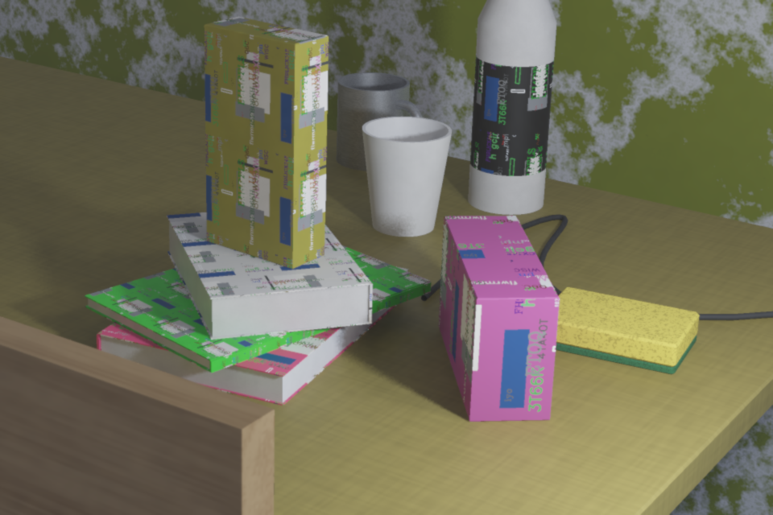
Query: Tell me how far into the scene the cup near column 405, row 172 sits, measured from the camera.
Result: The distance between the camera and the cup near column 405, row 172 comes out to 142.8 cm.
Query: Given 50 cm, is the box near column 266, row 139 nearer the camera than that?
Result: no
Query: How distant is the box near column 266, row 139 from the book near column 265, row 286?
Result: The book near column 265, row 286 and the box near column 266, row 139 are 11.2 cm apart.
Query: Guess how far the book near column 265, row 286 is from the lens.
Result: In this image, the depth of the book near column 265, row 286 is roughly 116.2 cm.
Query: depth of pixel column 517, row 279
Result: The distance from the camera to pixel column 517, row 279 is 111.4 cm.
Query: distance camera pixel column 369, row 465
Result: Seen from the camera, pixel column 369, row 465 lies at a depth of 105.1 cm.
Query: I need the actual distance from the cup near column 405, row 172 to pixel column 306, row 368, not the on-screen one.
Result: A straight line from the cup near column 405, row 172 to pixel column 306, row 368 would be 32.3 cm long.
